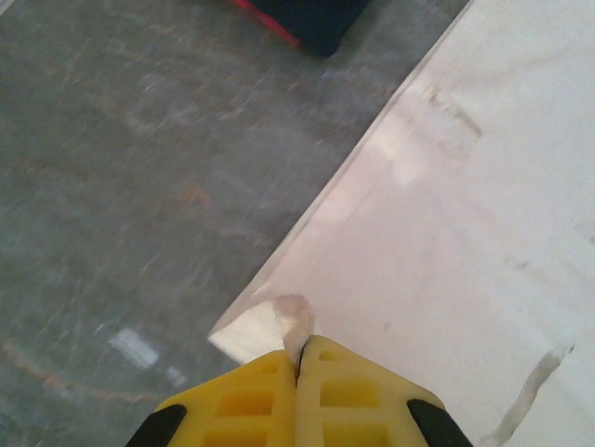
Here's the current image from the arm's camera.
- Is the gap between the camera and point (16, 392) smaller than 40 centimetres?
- Yes
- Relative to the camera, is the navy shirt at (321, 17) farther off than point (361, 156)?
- No
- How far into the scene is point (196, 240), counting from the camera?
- About 23.4 centimetres
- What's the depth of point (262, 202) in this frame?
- About 23.5 centimetres
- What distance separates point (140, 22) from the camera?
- About 23.6 centimetres
